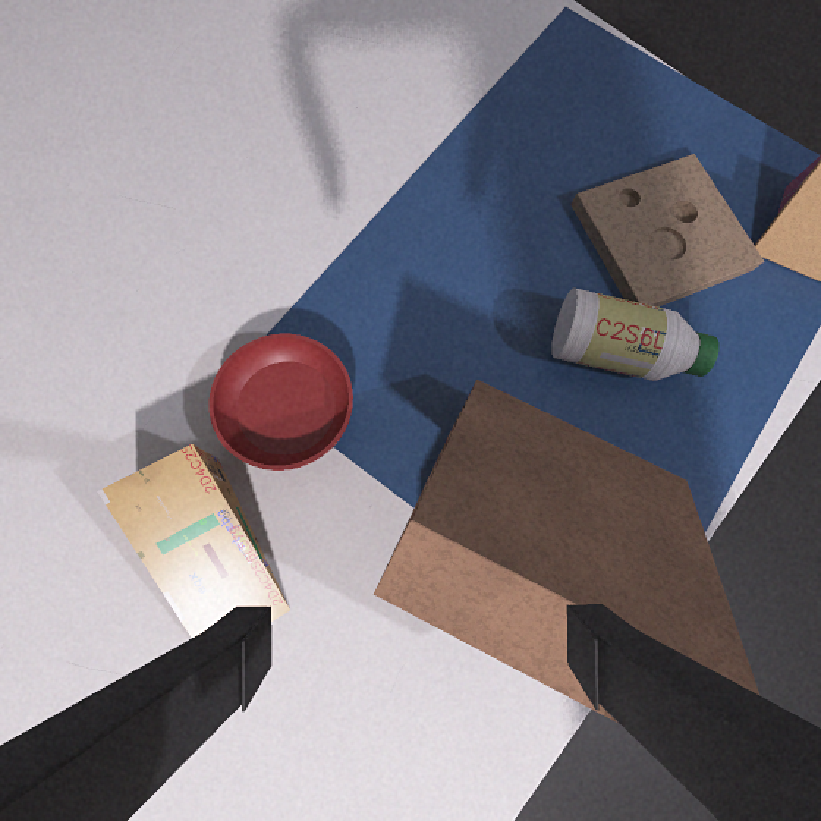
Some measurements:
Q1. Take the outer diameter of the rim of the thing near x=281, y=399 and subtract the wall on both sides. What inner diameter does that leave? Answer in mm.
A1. 90 millimetres

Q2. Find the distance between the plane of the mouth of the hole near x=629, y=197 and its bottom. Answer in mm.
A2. 7 millimetres

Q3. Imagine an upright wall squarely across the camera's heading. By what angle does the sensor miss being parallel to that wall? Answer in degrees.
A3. 74 degrees

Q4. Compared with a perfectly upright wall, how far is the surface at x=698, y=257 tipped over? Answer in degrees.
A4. 90 degrees

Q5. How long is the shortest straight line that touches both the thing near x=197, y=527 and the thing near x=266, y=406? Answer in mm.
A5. 11 millimetres

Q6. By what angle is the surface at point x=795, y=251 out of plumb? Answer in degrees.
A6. 34 degrees

